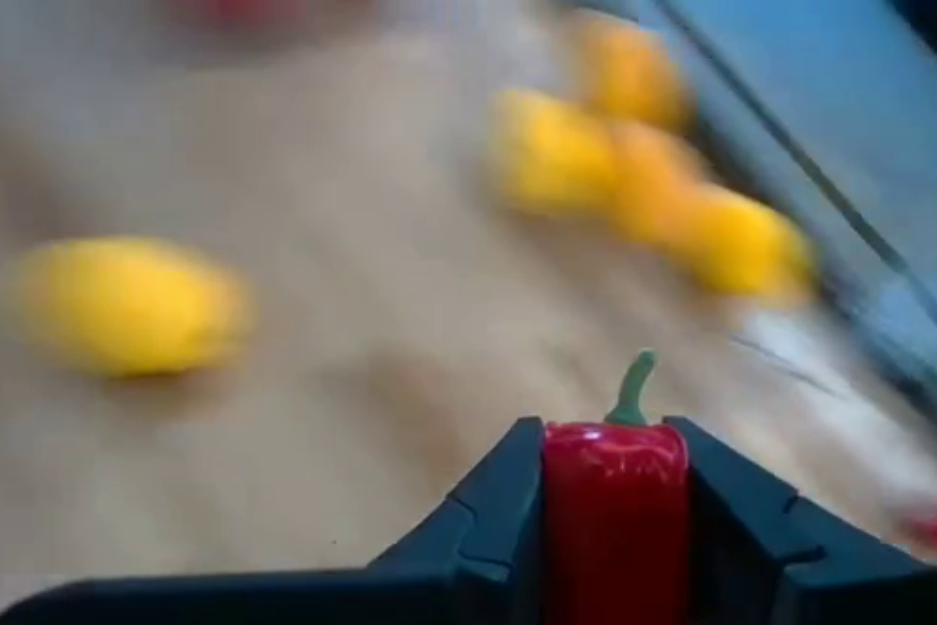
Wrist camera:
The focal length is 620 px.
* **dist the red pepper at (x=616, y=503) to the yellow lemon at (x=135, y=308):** 227mm
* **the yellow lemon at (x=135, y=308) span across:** 55mm
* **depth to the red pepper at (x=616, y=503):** 81mm
